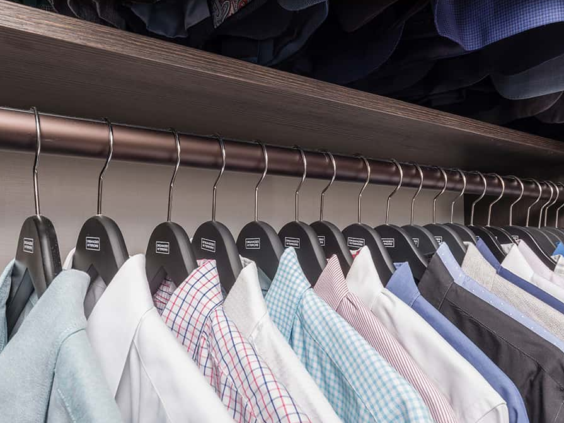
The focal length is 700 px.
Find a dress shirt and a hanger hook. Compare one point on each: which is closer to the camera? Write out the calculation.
Dress shirt: at (563, 310), depth ≈ 70.8 cm
Hanger hook: at (36, 162), depth ≈ 57.6 cm
Compare the depths: 57.6 < 70.8
Answer: hanger hook
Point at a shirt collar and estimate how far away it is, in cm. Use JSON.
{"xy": [118, 318], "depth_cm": 51.9}
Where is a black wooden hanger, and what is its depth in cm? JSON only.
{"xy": [33, 254], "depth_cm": 54.3}
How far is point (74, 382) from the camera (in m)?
0.45
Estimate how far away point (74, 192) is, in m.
0.77
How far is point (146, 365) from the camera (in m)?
0.50
